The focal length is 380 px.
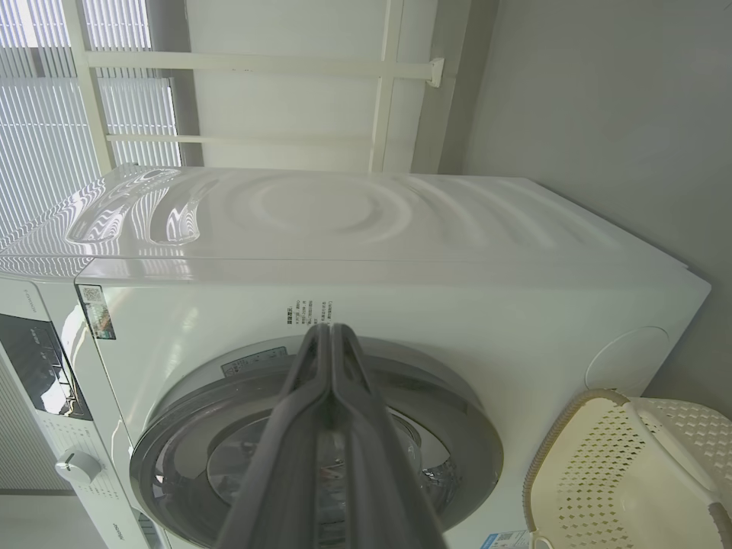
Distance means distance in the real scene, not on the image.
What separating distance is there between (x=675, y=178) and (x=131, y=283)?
67.8cm

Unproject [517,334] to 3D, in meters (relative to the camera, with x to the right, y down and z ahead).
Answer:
(0.169, 0.069, 0.440)

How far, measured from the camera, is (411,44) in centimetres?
122.2

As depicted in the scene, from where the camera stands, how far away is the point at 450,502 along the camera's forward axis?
1.693 ft

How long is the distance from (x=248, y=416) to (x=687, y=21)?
2.422ft

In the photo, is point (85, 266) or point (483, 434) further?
point (483, 434)

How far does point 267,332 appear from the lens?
38.7 centimetres

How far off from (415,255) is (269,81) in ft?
3.138

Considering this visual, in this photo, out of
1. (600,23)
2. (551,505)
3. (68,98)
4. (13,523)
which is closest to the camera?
(551,505)

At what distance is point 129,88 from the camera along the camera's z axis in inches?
42.97

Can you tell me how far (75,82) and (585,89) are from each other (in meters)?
1.378

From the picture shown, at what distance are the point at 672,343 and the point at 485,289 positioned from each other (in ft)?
0.877

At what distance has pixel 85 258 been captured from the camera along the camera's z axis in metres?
0.373

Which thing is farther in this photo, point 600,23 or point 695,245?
point 600,23

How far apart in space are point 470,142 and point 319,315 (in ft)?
3.024

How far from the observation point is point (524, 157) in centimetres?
87.7

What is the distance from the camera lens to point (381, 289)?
15.55 inches

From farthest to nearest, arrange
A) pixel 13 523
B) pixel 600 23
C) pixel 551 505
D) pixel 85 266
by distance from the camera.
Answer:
pixel 13 523, pixel 600 23, pixel 551 505, pixel 85 266

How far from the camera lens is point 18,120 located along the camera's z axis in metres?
1.107

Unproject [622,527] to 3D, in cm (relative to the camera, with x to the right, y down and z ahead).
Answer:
(38.3, 37.7, 55.8)

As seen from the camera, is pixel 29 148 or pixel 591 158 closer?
pixel 591 158

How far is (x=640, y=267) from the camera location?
1.622 feet

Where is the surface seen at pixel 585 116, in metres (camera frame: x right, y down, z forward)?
(0.377, -0.273, 0.711)
